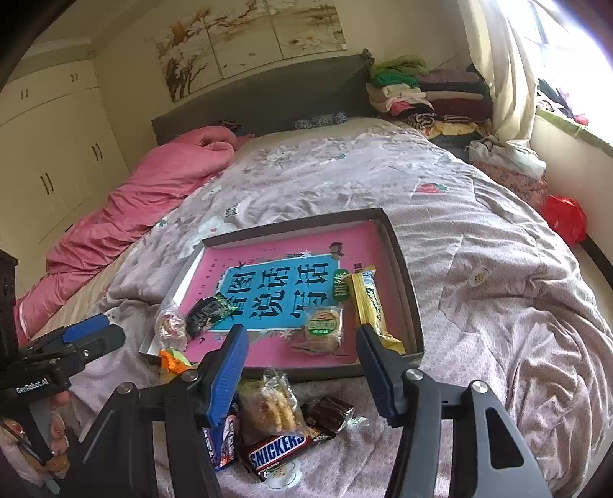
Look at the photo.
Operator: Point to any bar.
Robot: x=277, y=449
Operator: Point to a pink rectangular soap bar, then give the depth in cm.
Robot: Can't see any pink rectangular soap bar
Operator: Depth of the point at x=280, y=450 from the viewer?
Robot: 14.4 centimeters
